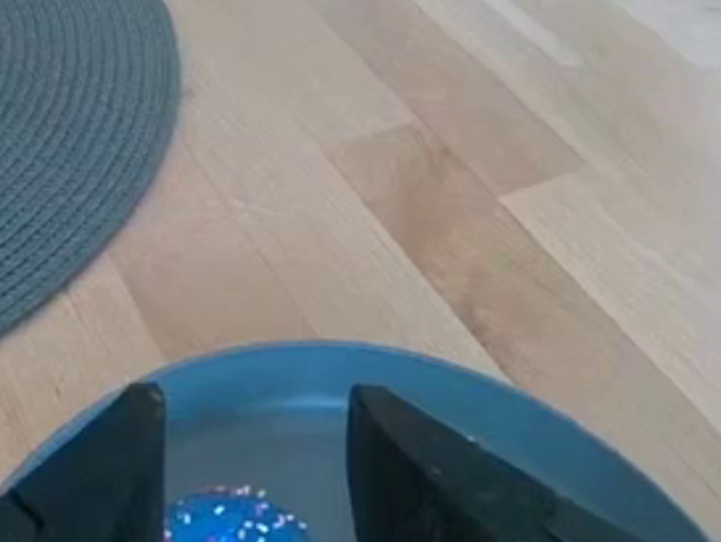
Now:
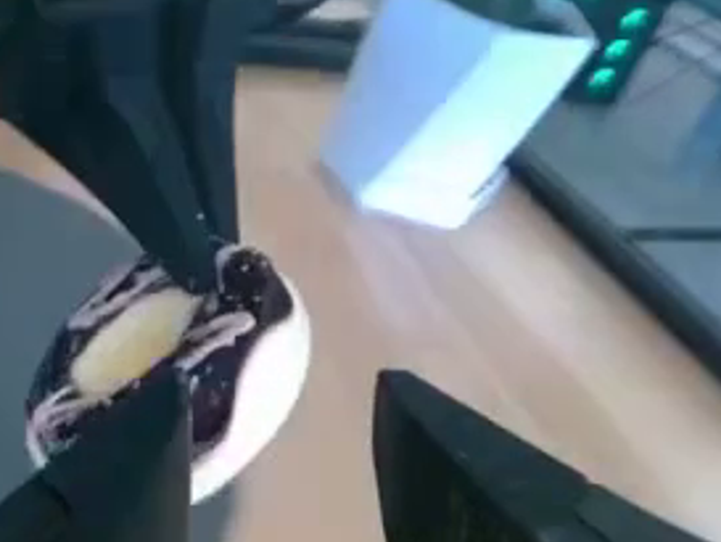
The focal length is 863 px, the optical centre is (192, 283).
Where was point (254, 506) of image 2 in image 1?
[195, 90]
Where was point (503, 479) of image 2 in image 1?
on the gripper
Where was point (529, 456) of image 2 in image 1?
on the gripper
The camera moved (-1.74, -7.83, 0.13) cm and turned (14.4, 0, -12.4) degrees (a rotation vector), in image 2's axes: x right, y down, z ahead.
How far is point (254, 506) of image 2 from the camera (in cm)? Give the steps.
Same point in image 1: (195, 90)
Lens distortion: small
Corrected for the turn = (195, 90) rotated by (-14.4, 0, 12.4) degrees = (212, 313)
Disparity in y = 313 - 506 = -193 px
Pixels from centre = 313 - 283 = 30 px
Depth = (focal length * move down - pixels from centre * move ahead) / disparity = (863 * (-7.83) - 30 * 0.13) / (-193) = (-6757.29 - 3.9) / (-193) = -6761.19 / (-193) = 35.0 cm
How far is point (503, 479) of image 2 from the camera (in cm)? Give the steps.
Same point in image 1: it moves with the camera, so can't triangulate
Depth by eye: about 7.4 cm
